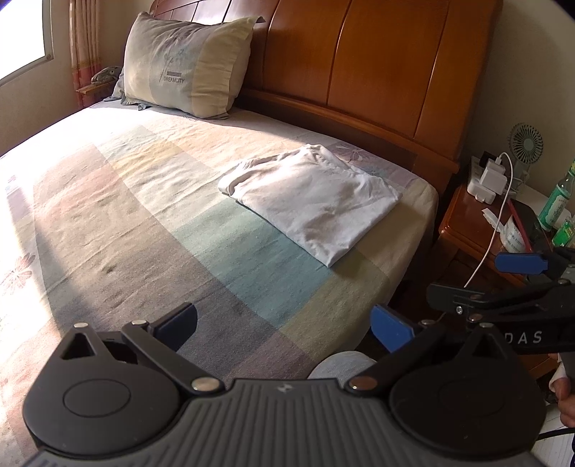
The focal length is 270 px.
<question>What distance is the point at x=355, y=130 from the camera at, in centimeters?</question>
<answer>62.1 cm</answer>
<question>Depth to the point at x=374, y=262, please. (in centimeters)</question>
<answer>37.3 cm</answer>
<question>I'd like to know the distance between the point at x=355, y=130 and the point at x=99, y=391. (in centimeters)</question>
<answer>69.4 cm</answer>
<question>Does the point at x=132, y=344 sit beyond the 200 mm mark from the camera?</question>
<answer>no</answer>
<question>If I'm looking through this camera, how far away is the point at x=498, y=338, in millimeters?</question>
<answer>67 mm</answer>
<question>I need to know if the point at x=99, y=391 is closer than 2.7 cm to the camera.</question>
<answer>no</answer>
